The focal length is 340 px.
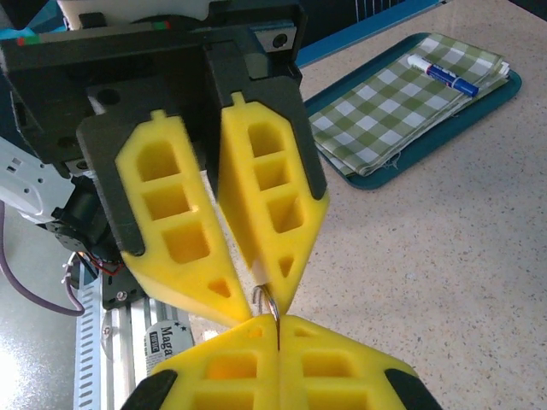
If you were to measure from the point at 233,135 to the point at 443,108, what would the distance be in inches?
19.90

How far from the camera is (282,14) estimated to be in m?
0.119

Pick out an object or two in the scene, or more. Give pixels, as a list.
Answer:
- keyring (267, 300)

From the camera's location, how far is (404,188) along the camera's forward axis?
0.462 metres

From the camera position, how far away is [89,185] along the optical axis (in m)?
0.430

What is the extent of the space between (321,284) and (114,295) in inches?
11.87

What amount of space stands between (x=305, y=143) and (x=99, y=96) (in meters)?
0.060

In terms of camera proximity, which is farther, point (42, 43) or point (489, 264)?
point (489, 264)

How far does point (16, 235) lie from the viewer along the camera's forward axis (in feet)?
2.082

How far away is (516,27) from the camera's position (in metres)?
0.563

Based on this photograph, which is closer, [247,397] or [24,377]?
[247,397]

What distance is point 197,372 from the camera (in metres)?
0.064

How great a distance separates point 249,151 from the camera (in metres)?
0.096

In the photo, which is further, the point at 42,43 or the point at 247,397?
the point at 42,43

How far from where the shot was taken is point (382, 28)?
2.211 feet

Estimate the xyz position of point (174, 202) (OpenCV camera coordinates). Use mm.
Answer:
(-28, -2, 93)

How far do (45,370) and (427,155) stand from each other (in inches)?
24.49

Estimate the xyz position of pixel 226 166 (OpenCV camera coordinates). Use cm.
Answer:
(-1.6, -1.3, 10.9)
